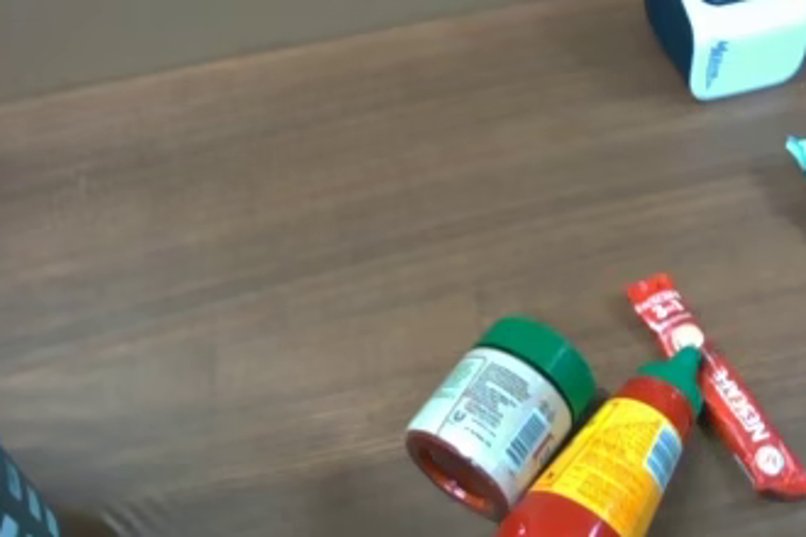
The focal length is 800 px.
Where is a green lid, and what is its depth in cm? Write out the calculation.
Location: (526, 340)
Edges: (496, 322), (592, 397)
Size in pixels = √((592 − 496)² + (397 − 322)²) = 122 px
True size ≈ 6.2 cm
Depth = focal length × true size ÷ size in pixels = 800 × 6.2 ÷ 122 = 40.7 cm
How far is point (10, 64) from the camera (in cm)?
60.4
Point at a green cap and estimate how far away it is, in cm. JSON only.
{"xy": [672, 369], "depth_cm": 42.3}
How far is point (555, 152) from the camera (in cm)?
55.5
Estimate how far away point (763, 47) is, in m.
0.545
